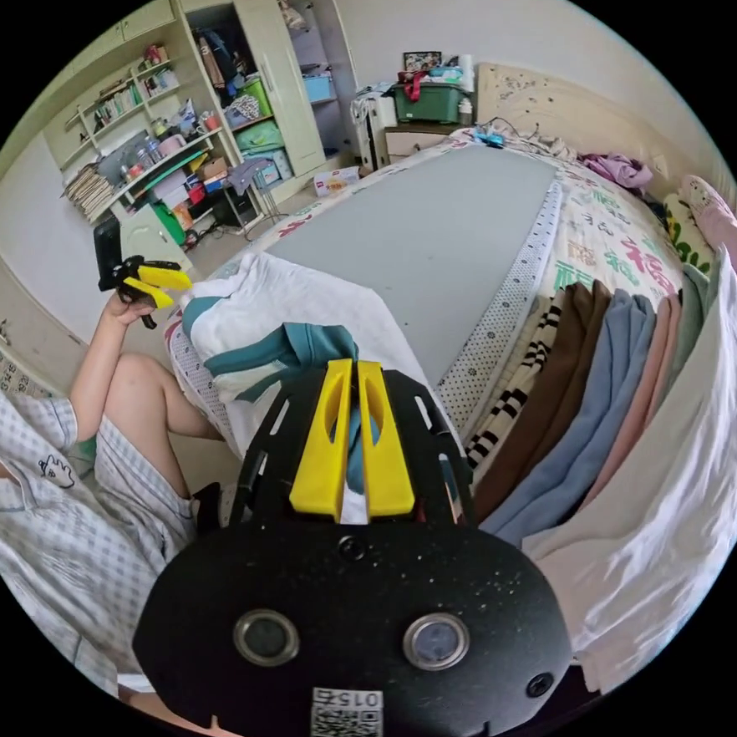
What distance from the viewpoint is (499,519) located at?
201mm

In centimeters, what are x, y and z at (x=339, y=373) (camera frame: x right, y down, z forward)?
(-1.3, 0.2, 10.7)

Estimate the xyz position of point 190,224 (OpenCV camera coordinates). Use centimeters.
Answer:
(-203.8, -168.8, 194.5)

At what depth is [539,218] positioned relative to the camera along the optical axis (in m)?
0.51

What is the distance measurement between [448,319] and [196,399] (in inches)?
20.65

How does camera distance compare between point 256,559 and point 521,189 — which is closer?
point 256,559

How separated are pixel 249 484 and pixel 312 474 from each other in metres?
0.02

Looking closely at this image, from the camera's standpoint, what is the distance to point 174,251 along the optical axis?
174.5cm

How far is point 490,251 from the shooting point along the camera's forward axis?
44.4cm

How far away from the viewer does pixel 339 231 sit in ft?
1.79

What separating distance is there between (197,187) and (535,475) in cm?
336.8

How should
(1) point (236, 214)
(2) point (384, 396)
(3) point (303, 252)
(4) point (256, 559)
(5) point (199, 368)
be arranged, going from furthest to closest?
(1) point (236, 214), (3) point (303, 252), (5) point (199, 368), (2) point (384, 396), (4) point (256, 559)

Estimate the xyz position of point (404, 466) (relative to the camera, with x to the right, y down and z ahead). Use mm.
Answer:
(11, 30, 69)

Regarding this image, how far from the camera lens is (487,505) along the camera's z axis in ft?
0.73

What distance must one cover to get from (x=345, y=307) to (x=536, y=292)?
0.37 metres

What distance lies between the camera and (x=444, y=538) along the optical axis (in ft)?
0.15

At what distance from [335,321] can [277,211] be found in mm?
2601

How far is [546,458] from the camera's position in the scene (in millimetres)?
215

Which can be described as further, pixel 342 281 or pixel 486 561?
pixel 342 281

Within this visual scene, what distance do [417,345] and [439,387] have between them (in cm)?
7.3

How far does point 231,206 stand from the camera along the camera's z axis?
1.85m

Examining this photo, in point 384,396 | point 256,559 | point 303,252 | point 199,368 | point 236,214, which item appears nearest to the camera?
point 256,559

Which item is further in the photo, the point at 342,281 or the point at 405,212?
the point at 405,212
